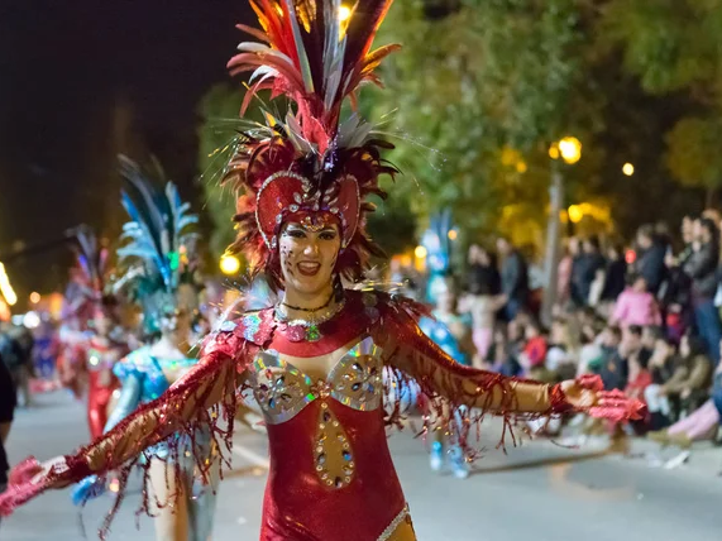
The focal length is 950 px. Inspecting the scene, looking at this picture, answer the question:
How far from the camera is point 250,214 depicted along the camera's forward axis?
13.0ft

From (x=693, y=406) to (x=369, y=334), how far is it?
827cm

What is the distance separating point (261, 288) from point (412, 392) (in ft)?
2.64

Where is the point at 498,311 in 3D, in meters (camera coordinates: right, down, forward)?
(2.12, 0.63, 14.59)

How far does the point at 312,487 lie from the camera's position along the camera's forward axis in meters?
3.55

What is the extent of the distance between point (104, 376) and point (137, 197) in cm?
397

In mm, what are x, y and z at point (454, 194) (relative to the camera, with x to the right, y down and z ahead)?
(1714, -1402, 17386)

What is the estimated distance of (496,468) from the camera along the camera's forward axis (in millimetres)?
10017

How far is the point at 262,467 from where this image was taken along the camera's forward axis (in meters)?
10.7

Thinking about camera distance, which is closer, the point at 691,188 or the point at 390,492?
the point at 390,492

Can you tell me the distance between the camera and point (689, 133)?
619 inches

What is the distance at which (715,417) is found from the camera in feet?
34.1

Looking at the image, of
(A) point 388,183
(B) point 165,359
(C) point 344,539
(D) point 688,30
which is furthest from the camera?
(A) point 388,183

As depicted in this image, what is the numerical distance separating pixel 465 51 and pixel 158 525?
525 inches

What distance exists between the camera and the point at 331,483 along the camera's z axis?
11.6 ft

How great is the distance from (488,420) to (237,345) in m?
1.60

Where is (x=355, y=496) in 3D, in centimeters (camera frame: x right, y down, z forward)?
(-2, 84, 355)

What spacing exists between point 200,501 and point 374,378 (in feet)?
7.20

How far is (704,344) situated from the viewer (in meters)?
11.2

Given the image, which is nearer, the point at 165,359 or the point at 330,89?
the point at 330,89

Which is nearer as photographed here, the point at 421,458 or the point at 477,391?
the point at 477,391

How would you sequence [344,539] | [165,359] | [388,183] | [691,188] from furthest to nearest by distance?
[691,188] > [388,183] > [165,359] > [344,539]

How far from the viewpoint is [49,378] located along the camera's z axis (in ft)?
92.4
